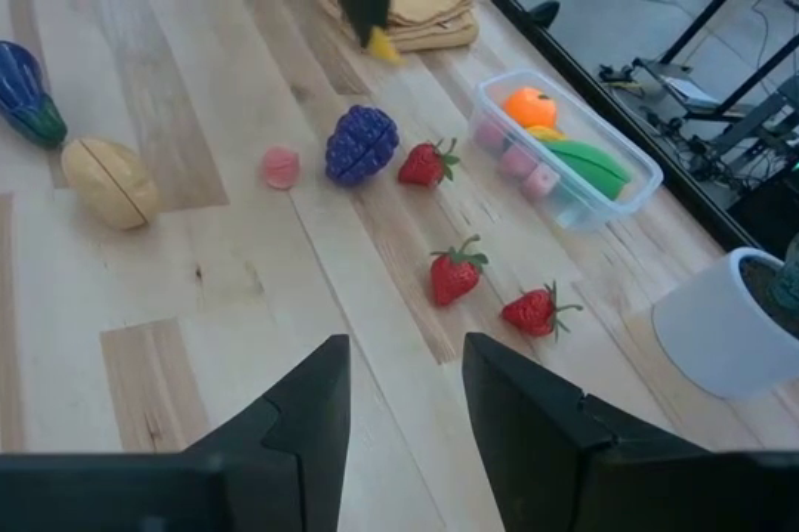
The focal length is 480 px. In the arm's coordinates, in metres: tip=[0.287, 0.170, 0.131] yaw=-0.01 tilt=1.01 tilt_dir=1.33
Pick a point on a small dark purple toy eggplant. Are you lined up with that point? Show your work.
Small dark purple toy eggplant: at (8, 73)
Where the gripper would land if lowered straight down: (273, 483)
Gap right in the picture ≈ -0.186 m
Gap up in the picture ≈ 0.211 m
Picture right, in the arm's axes = (cos(yaw), sin(yaw)) = (cos(-0.01), sin(-0.01)) = (1.000, -0.010)
Picture up, in the arm's axes = (-sin(yaw), cos(yaw)) = (0.010, 1.000)
Move = gap right × picture right + gap up × picture up = -0.186 × (1.000, -0.010) + 0.211 × (0.010, 1.000) = (-0.184, 0.213) m
Target = tip + move = (0.287, 0.170) + (-0.184, 0.213) = (0.103, 0.383) m
Distance to move = √((-0.184)² + 0.213²) = 0.281 m
Lined up (within 0.02 m)? 0.281 ≥ 0.02, so no
